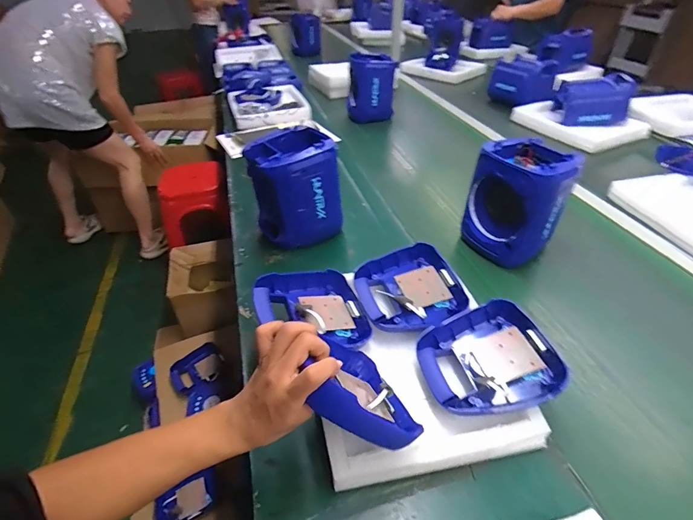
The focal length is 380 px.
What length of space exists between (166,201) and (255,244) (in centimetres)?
94.2

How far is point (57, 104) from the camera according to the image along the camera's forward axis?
4.725ft

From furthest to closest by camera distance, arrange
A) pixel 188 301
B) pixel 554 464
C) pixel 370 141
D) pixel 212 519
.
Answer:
pixel 370 141 > pixel 188 301 > pixel 212 519 > pixel 554 464

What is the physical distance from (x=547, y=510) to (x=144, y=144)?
6.720 ft

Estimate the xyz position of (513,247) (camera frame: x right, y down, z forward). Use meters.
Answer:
(0.341, -0.025, 0.766)

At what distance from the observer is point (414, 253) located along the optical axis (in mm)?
718

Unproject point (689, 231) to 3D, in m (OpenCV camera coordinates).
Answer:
(0.808, -0.068, 0.887)

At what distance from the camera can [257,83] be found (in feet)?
5.767

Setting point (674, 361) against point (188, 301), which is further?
point (188, 301)

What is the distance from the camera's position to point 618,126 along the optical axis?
134.5 cm

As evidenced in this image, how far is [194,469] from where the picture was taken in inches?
16.21

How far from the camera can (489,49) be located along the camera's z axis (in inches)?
94.20

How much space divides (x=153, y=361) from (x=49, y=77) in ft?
3.848

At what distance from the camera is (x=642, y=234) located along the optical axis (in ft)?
2.841

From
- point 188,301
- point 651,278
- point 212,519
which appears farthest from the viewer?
point 188,301

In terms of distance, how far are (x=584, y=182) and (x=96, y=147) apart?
2.018 meters

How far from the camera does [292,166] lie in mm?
724

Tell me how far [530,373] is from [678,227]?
0.699 meters

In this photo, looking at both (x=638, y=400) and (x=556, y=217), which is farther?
(x=638, y=400)

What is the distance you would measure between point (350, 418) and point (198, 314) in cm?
116.2

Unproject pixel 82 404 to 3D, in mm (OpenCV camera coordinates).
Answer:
(-942, 516, 1342)

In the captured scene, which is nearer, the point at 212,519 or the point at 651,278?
the point at 651,278

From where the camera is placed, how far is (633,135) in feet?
4.253
